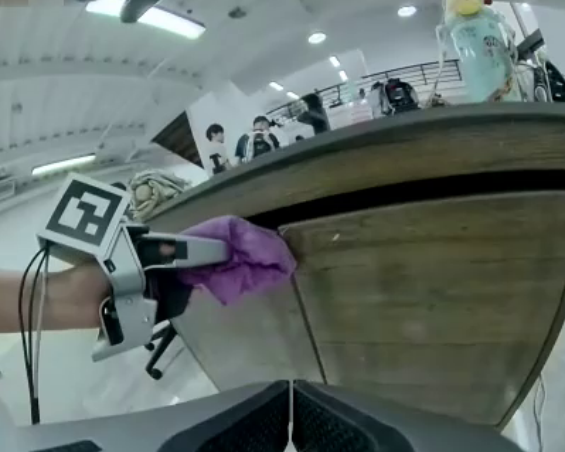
Query: Is point (143, 228) nearer the camera than the purple cloth near (242, 255) is? Answer yes or no.
Result: yes
Query: Check which of the wood-grain cabinet near (446, 311) and point (194, 170) is farther from the camera.
Result: The more distant is point (194, 170).
Query: Now determine: point (231, 138) or point (181, 184), which is farther from the camera?
Result: Point (231, 138) lies farther out.
Query: Say the depth of point (275, 309).
Result: Point (275, 309) sits about 32.9 cm away.
Query: Along the viewing direction, how far away is point (366, 352)?
Result: The depth is 28.1 cm.
Query: depth of point (153, 369)
Result: Maybe 92.0 cm.
Query: Compute the norm of the vector from the wood-grain cabinet near (446, 311) to the purple cloth near (242, 255).
Result: Roughly 27.0 cm in a straight line.
